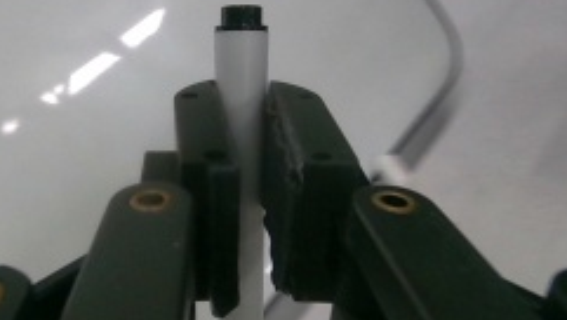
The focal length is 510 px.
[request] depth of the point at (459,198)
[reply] 12.1 inches, roughly.
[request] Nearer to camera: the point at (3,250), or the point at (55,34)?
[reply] The nearer one is the point at (3,250).
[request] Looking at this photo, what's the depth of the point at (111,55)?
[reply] 8.3 inches.
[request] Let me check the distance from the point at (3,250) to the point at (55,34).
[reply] ~3.5 inches
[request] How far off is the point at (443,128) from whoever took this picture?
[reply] I'd say 13.5 inches.
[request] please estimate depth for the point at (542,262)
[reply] Roughly 11.1 inches from the viewpoint.
